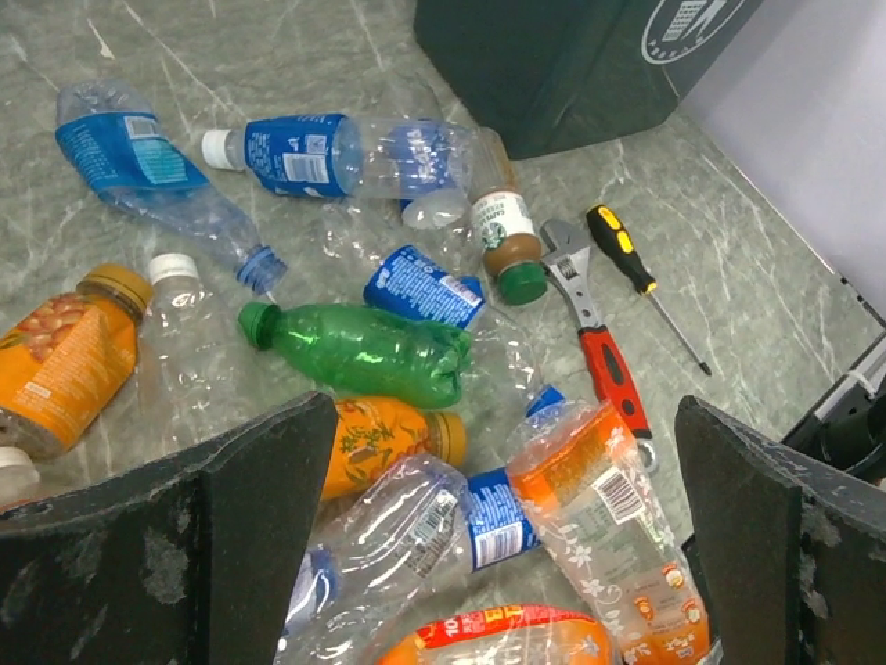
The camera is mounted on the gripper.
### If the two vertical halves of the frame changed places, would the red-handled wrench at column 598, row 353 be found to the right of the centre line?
No.

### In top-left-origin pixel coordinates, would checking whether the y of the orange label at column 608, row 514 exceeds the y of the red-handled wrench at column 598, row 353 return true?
Yes.

